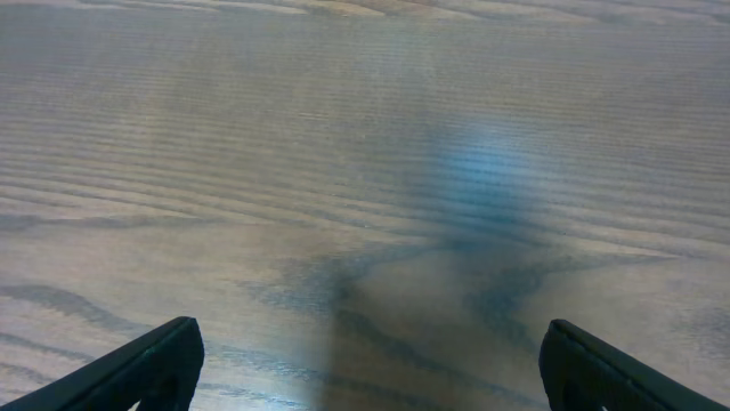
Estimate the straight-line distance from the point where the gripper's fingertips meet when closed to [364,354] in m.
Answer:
0.09

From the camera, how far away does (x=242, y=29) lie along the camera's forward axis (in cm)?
28.5

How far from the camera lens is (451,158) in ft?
0.74

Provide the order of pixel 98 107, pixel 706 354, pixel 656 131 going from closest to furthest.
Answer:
pixel 706 354 → pixel 656 131 → pixel 98 107

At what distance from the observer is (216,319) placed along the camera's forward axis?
0.19 metres

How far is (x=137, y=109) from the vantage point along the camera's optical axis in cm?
25.6

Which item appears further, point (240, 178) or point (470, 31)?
point (470, 31)

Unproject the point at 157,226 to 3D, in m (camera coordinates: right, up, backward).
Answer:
(-0.123, -0.012, -0.216)

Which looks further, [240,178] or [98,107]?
[98,107]

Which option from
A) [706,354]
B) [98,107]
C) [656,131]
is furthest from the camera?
[98,107]

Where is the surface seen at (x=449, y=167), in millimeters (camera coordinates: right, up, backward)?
(49, 24, -223)

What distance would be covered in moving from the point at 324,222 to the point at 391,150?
0.06 metres

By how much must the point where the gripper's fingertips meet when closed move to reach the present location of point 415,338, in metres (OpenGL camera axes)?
(0.025, -0.032, -0.088)

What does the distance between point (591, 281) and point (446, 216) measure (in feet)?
0.27

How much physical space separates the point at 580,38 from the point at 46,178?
37.4cm

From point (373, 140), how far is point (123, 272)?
0.535 feet

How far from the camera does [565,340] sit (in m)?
0.08

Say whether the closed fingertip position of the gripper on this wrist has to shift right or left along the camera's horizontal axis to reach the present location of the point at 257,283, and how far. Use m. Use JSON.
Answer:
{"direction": "left", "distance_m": 0.059}

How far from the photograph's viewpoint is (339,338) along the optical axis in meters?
0.18

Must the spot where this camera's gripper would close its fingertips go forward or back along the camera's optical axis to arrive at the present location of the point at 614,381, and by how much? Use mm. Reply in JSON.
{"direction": "back", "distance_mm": 28}

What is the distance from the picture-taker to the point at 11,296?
0.665 ft

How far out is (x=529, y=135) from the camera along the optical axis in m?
0.23

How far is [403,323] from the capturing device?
0.19 m

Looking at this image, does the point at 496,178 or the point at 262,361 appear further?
the point at 496,178

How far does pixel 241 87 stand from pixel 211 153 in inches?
2.19

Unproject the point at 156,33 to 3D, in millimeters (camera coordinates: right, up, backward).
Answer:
(-166, 136, -288)

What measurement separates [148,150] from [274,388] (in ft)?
0.56
